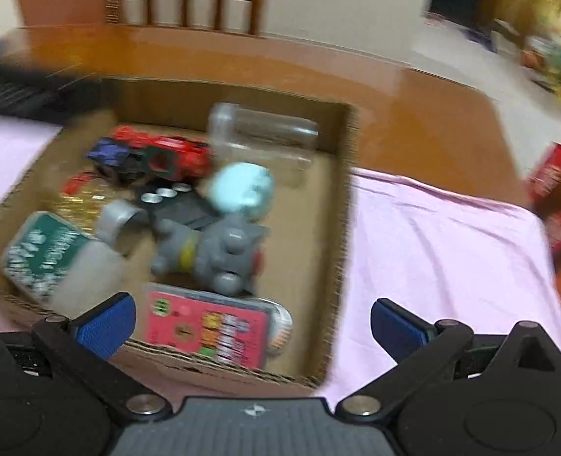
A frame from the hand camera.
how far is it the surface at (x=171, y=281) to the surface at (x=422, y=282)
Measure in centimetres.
They're about 20.6 cm apart.

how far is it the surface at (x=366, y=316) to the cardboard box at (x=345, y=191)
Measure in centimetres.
They're about 9.9 cm apart.

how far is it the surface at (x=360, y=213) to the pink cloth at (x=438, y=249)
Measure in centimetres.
They're about 8.2 cm apart.

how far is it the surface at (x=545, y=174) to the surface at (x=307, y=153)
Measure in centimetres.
They're about 150.4 cm apart.

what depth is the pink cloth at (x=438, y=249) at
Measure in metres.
About 0.317 m.

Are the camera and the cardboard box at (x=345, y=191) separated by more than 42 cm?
Nope

